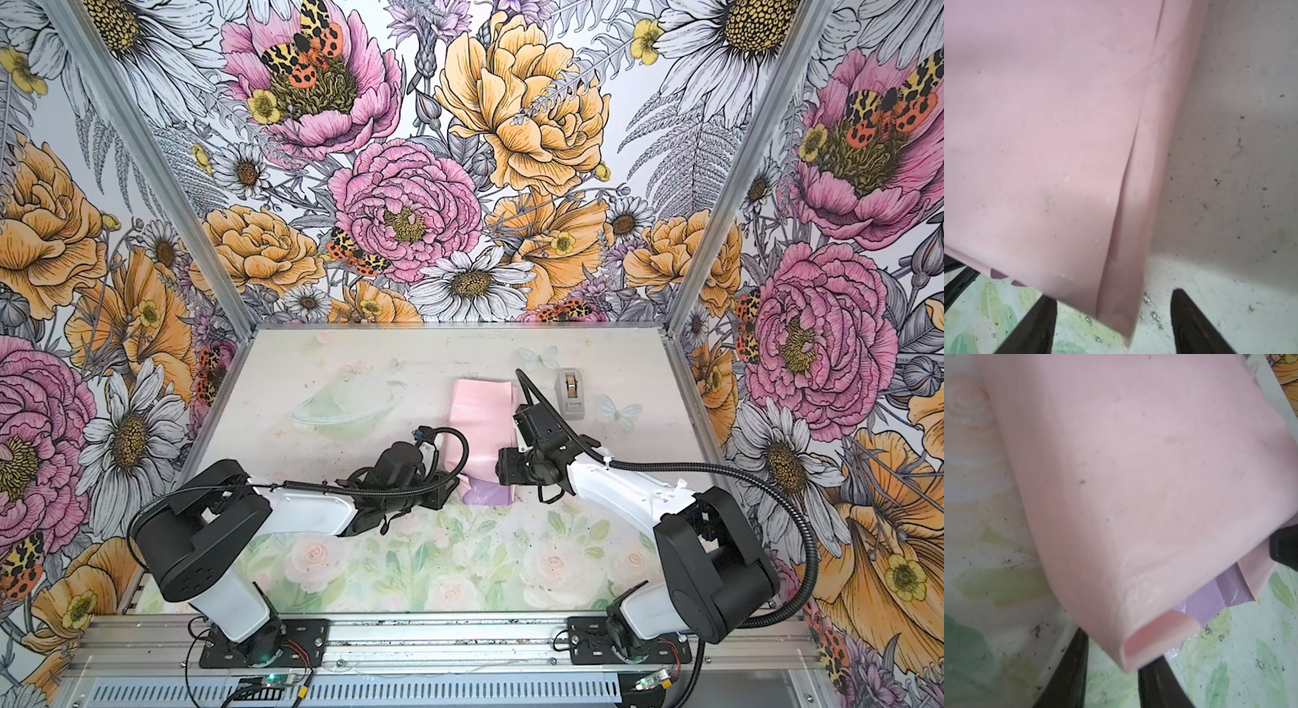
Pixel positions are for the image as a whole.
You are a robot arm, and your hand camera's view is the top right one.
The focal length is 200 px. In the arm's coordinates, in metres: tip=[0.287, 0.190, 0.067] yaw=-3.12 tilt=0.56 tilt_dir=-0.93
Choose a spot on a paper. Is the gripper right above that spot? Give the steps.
Paper: at (1032, 138)
Where the gripper would land: (1138, 258)
Error right in the picture ≈ -0.030 m
Error up in the picture ≈ 0.071 m
Picture right, in the arm's axes = (cos(yaw), sin(yaw)) = (cos(-3.12), sin(-3.12)) = (-1.000, -0.022)
Picture up, in the arm's axes = (-sin(yaw), cos(yaw)) = (0.022, -1.000)
Move = error right × picture right + error up × picture up = -0.030 × (-1.000, -0.022) + 0.071 × (0.022, -1.000) = (0.032, -0.070) m
Target = tip + move = (0.287, 0.190) + (0.032, -0.070) = (0.319, 0.120) m
Length of the move = √(0.032² + (-0.070)²) = 0.077 m
Lined up (within 0.02 m)? 0.077 ≥ 0.02, so no
